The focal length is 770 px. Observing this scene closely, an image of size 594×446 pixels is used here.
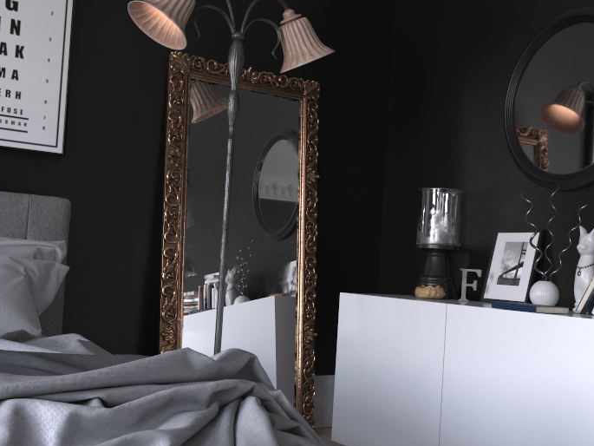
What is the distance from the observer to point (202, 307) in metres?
4.37

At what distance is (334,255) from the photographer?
499 centimetres

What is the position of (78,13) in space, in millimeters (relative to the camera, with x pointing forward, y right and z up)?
(4221, -1156, 1112)

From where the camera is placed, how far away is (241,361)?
7.15ft

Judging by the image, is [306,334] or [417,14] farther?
[417,14]

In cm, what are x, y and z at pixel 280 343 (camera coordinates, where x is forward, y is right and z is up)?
(460, -10, -72)

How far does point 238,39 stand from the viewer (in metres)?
3.93

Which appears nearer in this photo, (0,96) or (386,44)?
(0,96)

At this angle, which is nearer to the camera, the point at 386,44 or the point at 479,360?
the point at 479,360

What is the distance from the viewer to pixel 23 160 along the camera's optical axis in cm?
407

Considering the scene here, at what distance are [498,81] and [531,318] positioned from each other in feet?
5.65

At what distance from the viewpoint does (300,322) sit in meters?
4.66

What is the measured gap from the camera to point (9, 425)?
5.22 ft

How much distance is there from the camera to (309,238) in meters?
4.75

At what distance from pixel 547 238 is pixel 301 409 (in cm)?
178

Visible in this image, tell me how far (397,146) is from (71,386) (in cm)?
364

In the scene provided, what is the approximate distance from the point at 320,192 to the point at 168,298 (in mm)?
1254

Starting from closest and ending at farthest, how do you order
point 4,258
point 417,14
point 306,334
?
point 4,258, point 306,334, point 417,14

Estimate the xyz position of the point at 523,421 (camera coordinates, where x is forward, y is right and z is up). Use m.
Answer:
(3.10, 0.94, -0.82)

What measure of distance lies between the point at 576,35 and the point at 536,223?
98cm

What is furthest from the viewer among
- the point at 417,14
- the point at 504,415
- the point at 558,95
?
the point at 417,14

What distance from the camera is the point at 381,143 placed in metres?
5.20

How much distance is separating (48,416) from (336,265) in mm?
3455
